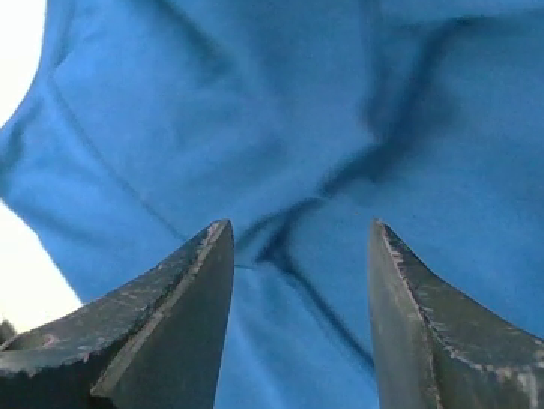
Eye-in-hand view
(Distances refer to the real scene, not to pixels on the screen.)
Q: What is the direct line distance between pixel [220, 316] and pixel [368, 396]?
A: 13.0 cm
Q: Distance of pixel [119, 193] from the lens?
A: 33.9 cm
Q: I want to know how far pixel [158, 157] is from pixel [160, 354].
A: 23.5 cm
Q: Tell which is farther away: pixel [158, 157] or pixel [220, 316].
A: pixel [158, 157]
